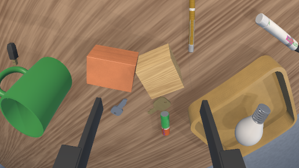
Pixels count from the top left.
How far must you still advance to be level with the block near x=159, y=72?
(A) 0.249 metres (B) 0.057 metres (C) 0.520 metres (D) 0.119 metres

B

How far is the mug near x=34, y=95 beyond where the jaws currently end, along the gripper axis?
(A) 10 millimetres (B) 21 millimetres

B

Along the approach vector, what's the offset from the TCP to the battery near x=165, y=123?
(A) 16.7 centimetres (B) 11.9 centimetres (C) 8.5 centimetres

C

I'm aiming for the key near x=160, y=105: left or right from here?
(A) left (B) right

B

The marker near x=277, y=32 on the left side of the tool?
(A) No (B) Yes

A

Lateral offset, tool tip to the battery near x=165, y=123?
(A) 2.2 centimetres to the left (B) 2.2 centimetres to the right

B

